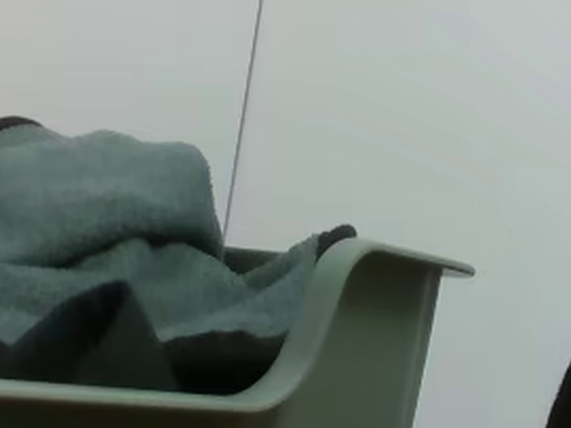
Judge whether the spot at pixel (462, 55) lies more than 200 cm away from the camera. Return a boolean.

false

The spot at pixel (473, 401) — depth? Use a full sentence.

The spot at pixel (473, 401) is at a depth of 76.2 cm.

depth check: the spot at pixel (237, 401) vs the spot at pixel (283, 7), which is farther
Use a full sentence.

Of the spot at pixel (237, 401) and the spot at pixel (283, 7), the one sitting further away is the spot at pixel (283, 7).

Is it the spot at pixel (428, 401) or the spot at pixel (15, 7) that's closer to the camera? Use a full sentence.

The spot at pixel (428, 401) and the spot at pixel (15, 7) differ in depth, and the closer of them is the spot at pixel (15, 7).

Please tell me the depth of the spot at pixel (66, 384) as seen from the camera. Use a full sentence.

The camera sees the spot at pixel (66, 384) at a depth of 22.6 cm.

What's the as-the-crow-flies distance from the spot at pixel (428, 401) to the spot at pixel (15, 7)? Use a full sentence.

The spot at pixel (15, 7) lies at a distance from the spot at pixel (428, 401) of about 34.2 cm.

